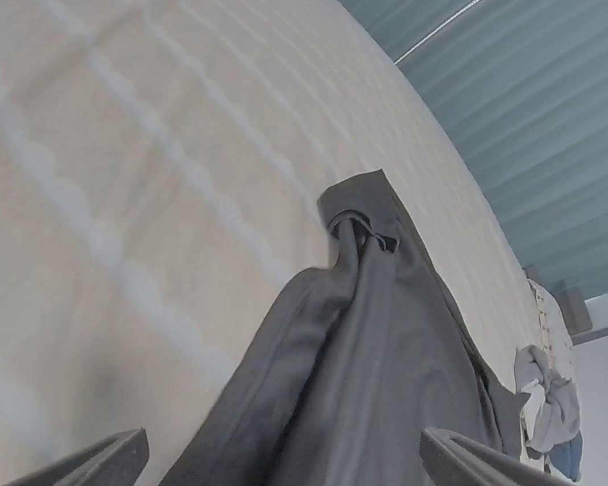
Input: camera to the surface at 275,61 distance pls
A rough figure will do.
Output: Roughly 13 inches.
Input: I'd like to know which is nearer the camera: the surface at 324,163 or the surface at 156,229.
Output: The surface at 156,229.
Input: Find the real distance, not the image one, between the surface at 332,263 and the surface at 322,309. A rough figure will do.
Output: Roughly 2 inches.
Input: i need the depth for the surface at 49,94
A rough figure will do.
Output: Roughly 5 inches.
